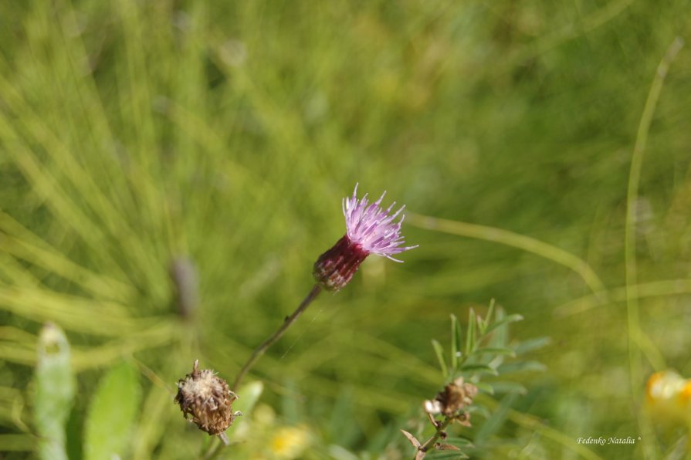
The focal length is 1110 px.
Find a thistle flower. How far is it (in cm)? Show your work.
Location: (360, 241)
Edges: (320, 285), (394, 201)
Apparent size = √((394 − 320)² + (285 − 201)²) = 112 px
True size ≈ 2.2 cm
Depth = focal length × true size ÷ apparent size = 1110 × 2.2 ÷ 112 = 21.8 cm
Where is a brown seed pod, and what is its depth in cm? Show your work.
Location: (206, 400)
Edges: (187, 373), (226, 429)
Apparent size = √((226 − 187)² + (429 − 373)²) = 68 px
True size ≈ 1.2 cm
Depth = focal length × true size ÷ apparent size = 1110 × 1.2 ÷ 68 = 19.6 cm
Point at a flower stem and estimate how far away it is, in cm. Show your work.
Location: (276, 335)
Edges: (231, 388), (320, 286)
Apparent size = √((320 − 231)² + (388 − 286)²) = 135 px
True size ≈ 2.6 cm
Depth = focal length × true size ÷ apparent size = 1110 × 2.6 ÷ 135 = 21.4 cm
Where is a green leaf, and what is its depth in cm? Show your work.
Location: (455, 343)
Edges: (455, 315), (455, 373)
Apparent size = 373 − 315 = 58 px
True size ≈ 1.2 cm
Depth = focal length × true size ÷ apparent size = 1110 × 1.2 ÷ 58 = 23.0 cm
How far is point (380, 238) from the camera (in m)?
0.224
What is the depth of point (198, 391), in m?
0.200
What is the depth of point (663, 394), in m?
0.264
